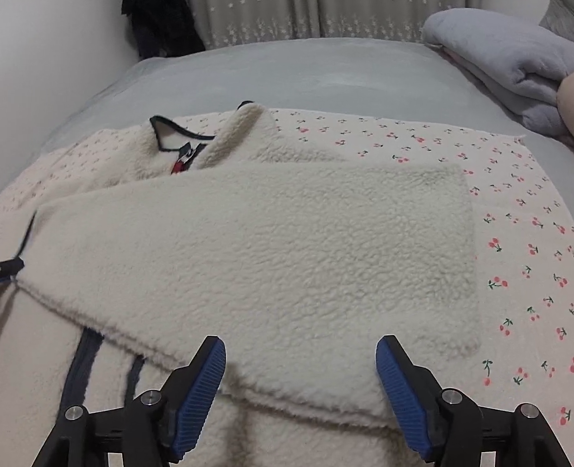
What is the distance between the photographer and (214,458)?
0.11 m

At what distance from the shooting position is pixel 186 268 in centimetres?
17.9

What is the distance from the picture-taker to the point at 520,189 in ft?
0.81

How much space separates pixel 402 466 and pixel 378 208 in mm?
161

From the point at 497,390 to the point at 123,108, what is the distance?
923 mm

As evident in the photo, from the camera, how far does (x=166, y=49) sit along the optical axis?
5.587 feet

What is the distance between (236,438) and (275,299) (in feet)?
0.26

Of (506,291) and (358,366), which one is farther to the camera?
(506,291)

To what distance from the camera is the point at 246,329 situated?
0.15 m

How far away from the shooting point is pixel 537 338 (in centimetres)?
13.7

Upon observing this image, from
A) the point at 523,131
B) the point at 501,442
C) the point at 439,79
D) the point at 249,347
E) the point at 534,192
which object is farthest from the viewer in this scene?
the point at 439,79

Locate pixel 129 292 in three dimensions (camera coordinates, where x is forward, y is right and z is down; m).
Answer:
(0.172, -0.108, 0.037)

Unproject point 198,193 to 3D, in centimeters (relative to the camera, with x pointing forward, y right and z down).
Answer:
(23.2, -7.5, -3.5)

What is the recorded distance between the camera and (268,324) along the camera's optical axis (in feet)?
0.48

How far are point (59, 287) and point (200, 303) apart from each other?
5.62 inches

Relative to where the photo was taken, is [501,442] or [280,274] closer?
[501,442]

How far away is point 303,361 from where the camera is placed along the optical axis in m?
0.13

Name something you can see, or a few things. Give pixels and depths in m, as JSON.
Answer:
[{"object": "cherry-print sheet", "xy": [545, 266], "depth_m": 0.175}, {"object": "cream fleece jacket", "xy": [281, 266], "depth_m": 0.169}]
